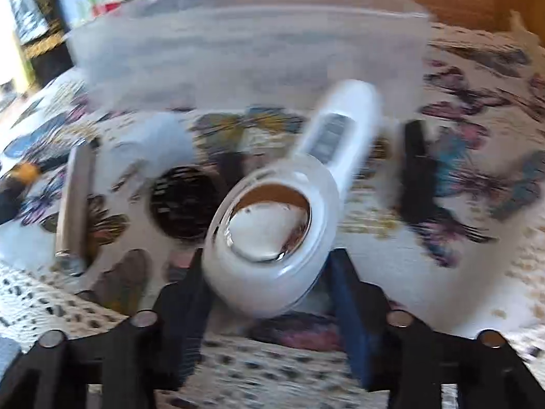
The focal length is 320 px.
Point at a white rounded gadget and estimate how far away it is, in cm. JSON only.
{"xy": [270, 238], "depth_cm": 9.9}
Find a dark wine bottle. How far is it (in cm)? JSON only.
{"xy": [25, 6], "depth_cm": 24.7}
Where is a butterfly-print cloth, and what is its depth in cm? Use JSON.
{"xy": [538, 231], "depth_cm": 10.3}
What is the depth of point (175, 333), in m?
0.073
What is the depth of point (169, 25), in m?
0.179
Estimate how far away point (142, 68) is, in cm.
20.6
